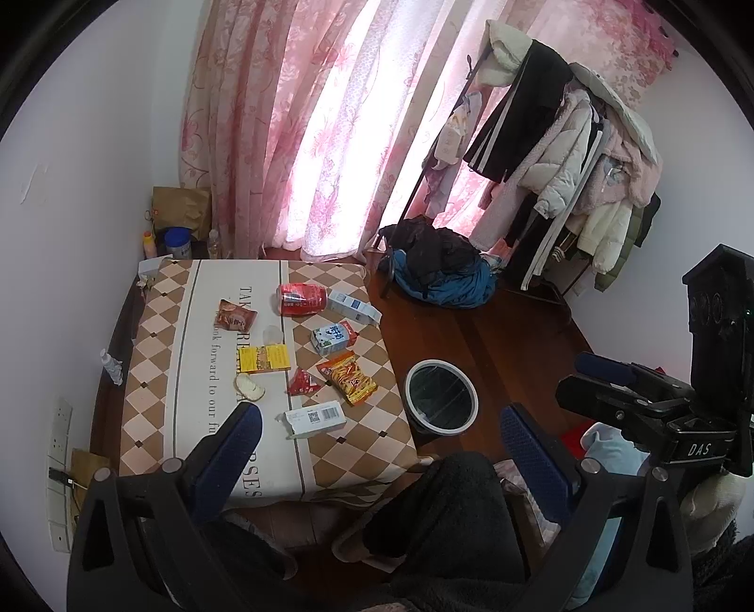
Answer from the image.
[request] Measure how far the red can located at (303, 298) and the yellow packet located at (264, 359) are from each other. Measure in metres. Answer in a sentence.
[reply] Measured in 3D, the distance from the red can located at (303, 298) to the yellow packet located at (264, 359) is 0.157 metres.
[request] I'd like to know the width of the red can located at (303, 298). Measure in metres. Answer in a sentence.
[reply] The true width of the red can located at (303, 298) is 0.075 metres.
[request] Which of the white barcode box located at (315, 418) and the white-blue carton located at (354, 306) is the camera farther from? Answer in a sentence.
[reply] Comparing the white-blue carton located at (354, 306) and the white barcode box located at (315, 418), the more distant object is the white-blue carton.
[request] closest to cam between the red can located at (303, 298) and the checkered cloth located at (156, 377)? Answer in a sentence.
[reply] Comparing how far the red can located at (303, 298) and the checkered cloth located at (156, 377) are from the camera, the nearer is the checkered cloth.
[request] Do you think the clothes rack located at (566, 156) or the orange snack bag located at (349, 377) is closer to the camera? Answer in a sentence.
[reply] Of the two, the clothes rack located at (566, 156) and the orange snack bag located at (349, 377), the one nearest the camera is the orange snack bag.
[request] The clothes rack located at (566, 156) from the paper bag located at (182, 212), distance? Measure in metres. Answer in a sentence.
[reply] The real-world distance between the clothes rack located at (566, 156) and the paper bag located at (182, 212) is approximately 1.653 metres.
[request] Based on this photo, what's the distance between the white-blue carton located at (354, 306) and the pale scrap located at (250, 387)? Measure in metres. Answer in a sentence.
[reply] The distance from the white-blue carton located at (354, 306) to the pale scrap located at (250, 387) is 0.297 metres.
